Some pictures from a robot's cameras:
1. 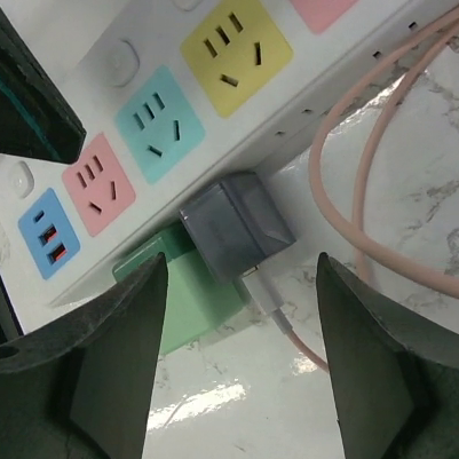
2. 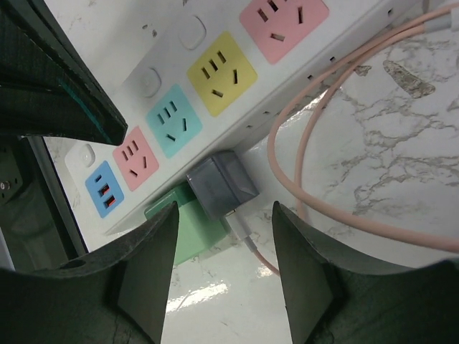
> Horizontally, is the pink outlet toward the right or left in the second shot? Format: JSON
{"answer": "left"}
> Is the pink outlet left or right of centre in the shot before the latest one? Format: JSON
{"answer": "left"}
